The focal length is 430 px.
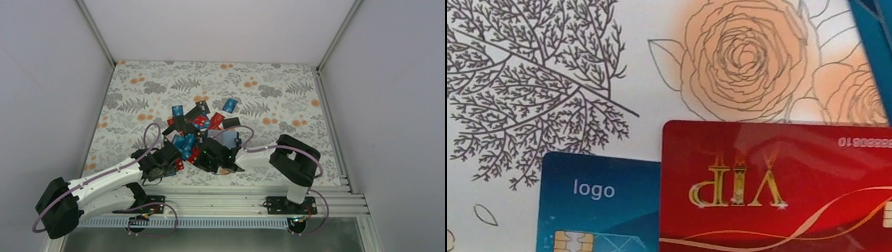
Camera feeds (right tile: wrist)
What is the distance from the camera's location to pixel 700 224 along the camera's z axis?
126mm

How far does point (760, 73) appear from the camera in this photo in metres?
0.125

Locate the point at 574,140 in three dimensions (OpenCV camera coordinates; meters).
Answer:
(-0.027, 0.004, 0.124)

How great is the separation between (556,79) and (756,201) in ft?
0.220

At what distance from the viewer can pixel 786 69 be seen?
0.410 feet

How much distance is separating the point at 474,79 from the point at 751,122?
0.078 metres

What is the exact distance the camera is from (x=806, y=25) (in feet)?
0.408

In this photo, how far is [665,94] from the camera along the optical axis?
12.4 cm

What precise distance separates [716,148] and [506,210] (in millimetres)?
62

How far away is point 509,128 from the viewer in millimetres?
123

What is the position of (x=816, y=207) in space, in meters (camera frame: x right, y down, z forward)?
(0.045, 0.025, 0.127)

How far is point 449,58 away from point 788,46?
0.306 feet

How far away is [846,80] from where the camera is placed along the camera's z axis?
126 mm

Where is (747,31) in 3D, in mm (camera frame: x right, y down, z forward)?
(22, -27, 124)

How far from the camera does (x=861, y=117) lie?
127 millimetres

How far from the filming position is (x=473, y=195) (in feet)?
0.405

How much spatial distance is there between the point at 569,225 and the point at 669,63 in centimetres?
5.4

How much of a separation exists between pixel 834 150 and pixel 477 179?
0.339 feet
